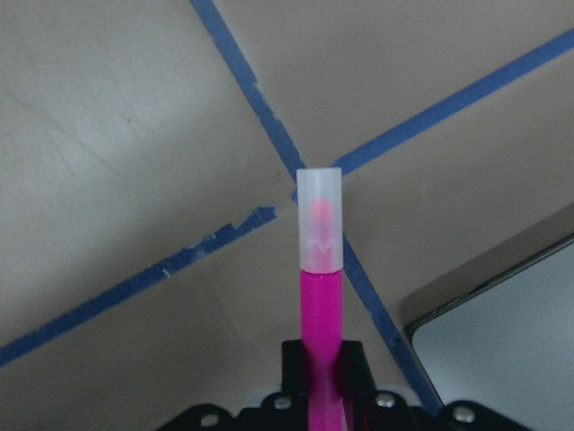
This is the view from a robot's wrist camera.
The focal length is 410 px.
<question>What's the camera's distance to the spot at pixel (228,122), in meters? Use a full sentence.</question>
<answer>The distance from the camera to the spot at pixel (228,122) is 0.216m.</answer>
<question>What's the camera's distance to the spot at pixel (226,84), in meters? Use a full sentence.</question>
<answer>The distance from the camera to the spot at pixel (226,84) is 0.213m.</answer>
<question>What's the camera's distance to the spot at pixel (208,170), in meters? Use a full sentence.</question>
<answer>The distance from the camera to the spot at pixel (208,170) is 0.219m.</answer>
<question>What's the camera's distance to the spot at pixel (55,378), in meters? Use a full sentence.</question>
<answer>The distance from the camera to the spot at pixel (55,378) is 0.230m.</answer>
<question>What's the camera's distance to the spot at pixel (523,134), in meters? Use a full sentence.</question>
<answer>The distance from the camera to the spot at pixel (523,134) is 0.223m.</answer>
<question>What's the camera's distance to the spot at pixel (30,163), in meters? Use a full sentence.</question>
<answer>The distance from the camera to the spot at pixel (30,163) is 0.214m.</answer>
